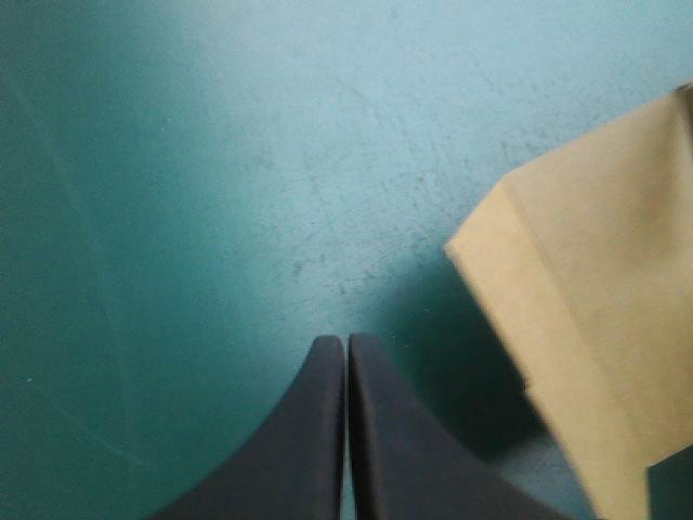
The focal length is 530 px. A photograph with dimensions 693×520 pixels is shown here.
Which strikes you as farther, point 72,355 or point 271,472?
point 72,355

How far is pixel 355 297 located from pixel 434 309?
5.4 centimetres

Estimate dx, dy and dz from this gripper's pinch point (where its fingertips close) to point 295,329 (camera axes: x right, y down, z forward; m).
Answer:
(-0.032, 0.031, 0.227)

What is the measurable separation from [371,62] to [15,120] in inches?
9.94

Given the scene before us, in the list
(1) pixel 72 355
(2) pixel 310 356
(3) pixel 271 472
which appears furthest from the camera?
(1) pixel 72 355

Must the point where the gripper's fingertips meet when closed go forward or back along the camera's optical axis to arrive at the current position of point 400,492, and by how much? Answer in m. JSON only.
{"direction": "back", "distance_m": 0.057}

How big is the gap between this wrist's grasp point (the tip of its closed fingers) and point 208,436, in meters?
0.241

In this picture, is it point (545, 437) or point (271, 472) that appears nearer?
point (271, 472)

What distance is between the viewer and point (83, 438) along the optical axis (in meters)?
0.320

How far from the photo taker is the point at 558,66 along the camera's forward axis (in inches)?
16.35

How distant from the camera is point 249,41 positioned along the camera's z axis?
40.0cm

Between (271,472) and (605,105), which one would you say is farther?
(605,105)

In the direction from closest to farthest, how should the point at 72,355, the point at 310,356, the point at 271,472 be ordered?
the point at 271,472 < the point at 310,356 < the point at 72,355

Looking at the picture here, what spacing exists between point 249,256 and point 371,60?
17.5 centimetres

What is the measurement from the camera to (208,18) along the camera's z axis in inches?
15.83

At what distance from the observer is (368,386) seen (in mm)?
92

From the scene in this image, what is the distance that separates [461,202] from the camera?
38.0 cm

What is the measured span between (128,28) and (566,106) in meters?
0.330

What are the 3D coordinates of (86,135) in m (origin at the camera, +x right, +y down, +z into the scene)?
(-0.175, -0.067, 0.370)

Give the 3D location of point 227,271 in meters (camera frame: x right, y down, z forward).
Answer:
(-0.075, 0.025, 0.354)

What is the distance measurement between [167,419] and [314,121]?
221mm

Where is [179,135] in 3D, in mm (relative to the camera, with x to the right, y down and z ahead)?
(-114, -68, 376)

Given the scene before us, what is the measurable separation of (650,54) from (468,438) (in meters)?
0.326

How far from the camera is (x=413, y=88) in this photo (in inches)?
15.80

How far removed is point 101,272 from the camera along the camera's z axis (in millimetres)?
347

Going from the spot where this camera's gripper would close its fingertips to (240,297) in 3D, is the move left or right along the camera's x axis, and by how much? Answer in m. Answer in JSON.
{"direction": "left", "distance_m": 0.068}

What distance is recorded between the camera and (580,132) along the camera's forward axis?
0.403 m
